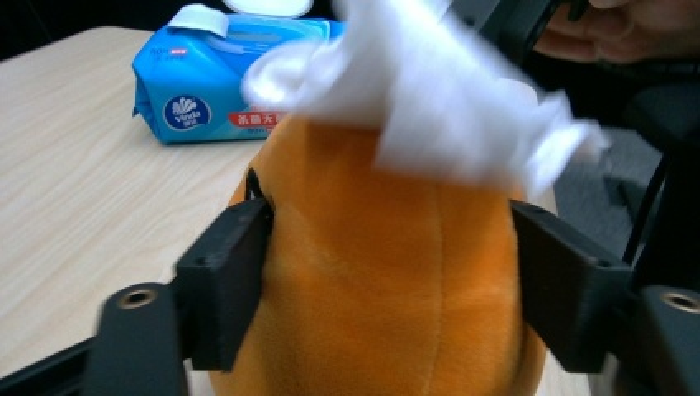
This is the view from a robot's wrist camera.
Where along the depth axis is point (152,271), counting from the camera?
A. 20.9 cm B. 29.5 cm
A.
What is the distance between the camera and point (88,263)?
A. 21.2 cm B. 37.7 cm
A.
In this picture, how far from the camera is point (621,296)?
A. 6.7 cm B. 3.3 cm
A.
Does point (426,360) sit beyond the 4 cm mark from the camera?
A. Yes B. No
A.
